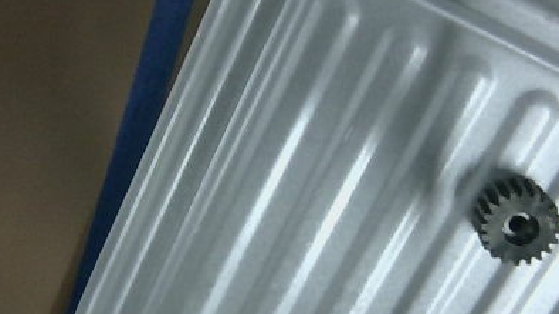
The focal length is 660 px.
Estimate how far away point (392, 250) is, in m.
0.190
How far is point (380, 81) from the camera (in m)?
0.178
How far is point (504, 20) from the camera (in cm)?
17.2
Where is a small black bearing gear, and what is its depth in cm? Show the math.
Position in the image: (517, 216)
Endpoints: (501, 179), (532, 257)
Size in the image = sqrt((532 - 501)^2 + (257 - 179)^2) = 84 px
Actual size ≈ 2.2 cm
Distance from the camera = focal length * actual size / size in the image = 660 * 2.2 / 84 = 17.3 cm
